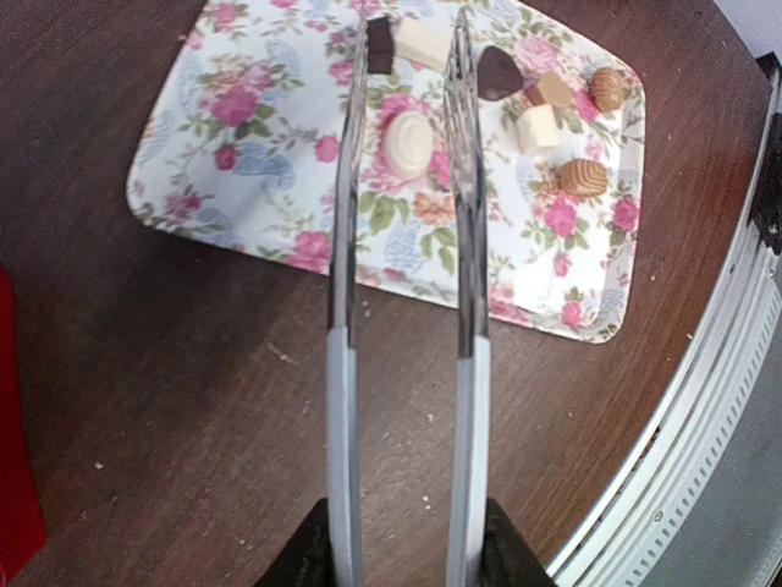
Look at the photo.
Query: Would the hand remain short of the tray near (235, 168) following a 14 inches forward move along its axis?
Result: No
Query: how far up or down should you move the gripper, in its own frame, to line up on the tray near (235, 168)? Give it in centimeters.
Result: up 7.2
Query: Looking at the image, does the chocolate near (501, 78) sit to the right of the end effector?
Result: Yes
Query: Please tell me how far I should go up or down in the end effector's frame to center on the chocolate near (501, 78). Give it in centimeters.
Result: up 12.0
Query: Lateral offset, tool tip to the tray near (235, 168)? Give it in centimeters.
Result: left 8.9
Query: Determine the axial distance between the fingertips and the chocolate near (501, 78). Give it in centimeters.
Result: 18.3
